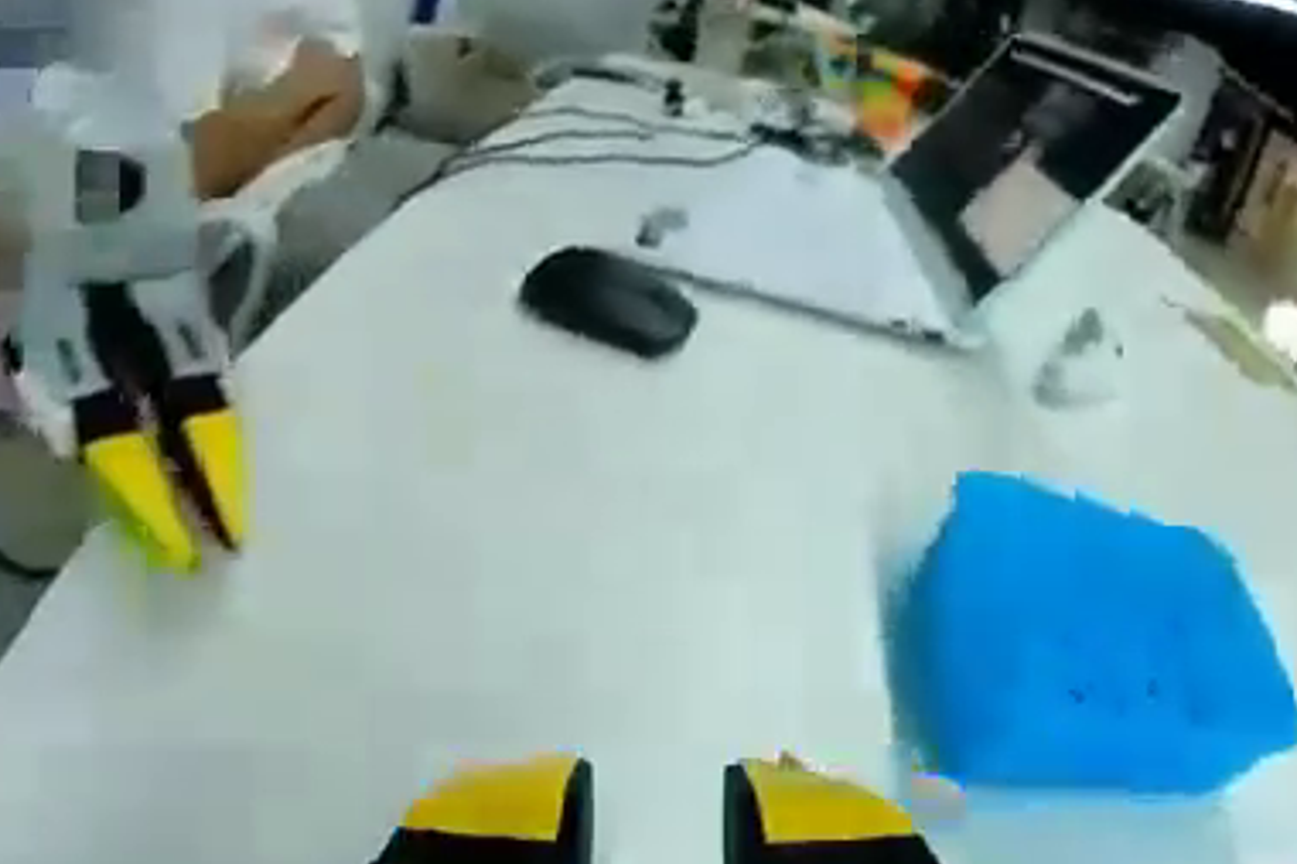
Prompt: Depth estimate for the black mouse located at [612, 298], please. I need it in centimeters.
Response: About 37.9 centimeters from the camera.

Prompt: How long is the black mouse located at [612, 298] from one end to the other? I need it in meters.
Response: 0.095 meters.

